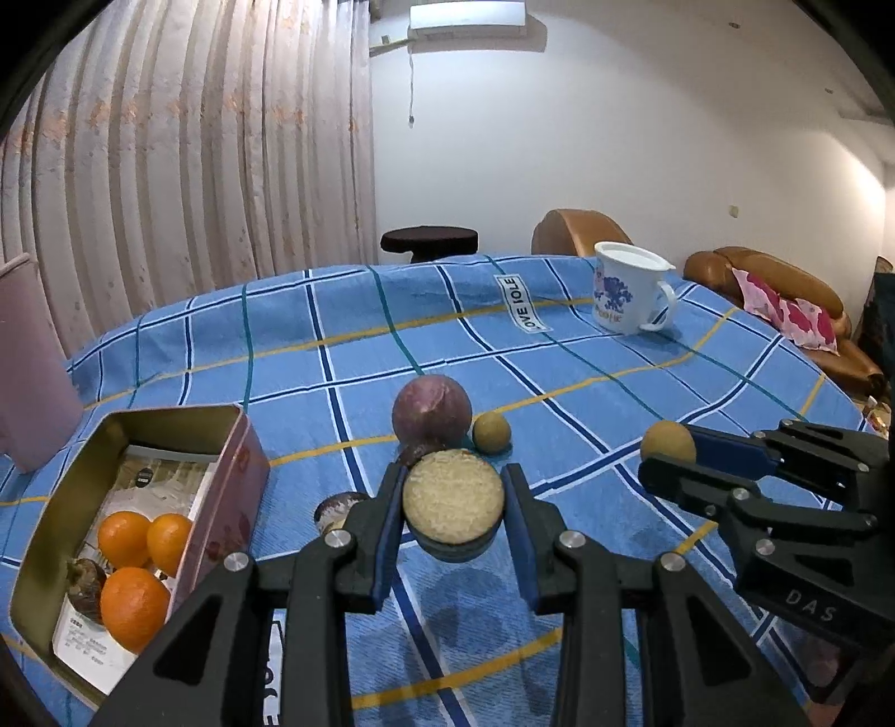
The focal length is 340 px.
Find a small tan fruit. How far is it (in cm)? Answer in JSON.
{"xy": [491, 432], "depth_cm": 21.1}
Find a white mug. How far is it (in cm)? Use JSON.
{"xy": [627, 294], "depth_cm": 35.1}
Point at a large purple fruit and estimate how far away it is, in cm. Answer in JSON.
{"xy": [432, 411], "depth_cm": 19.0}
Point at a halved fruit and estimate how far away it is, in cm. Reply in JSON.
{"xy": [453, 504], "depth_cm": 10.2}
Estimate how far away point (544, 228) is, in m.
1.677
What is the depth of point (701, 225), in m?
2.061
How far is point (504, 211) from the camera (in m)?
2.306
